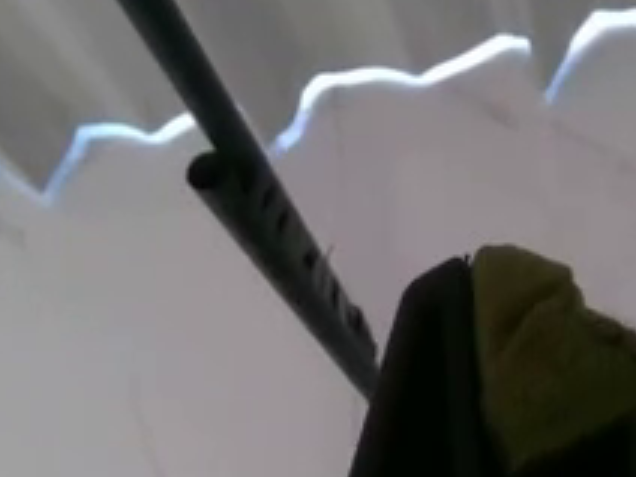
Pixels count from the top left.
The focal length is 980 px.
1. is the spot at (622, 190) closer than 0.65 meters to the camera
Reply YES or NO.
NO
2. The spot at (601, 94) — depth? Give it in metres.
1.36 meters
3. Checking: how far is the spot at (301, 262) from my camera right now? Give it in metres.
0.60 meters
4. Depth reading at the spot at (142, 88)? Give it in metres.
1.49 meters
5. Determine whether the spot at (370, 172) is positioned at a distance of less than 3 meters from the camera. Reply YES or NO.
YES
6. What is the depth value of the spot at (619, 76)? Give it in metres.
1.37 meters
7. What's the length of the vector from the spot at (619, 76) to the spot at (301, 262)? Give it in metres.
0.92 meters
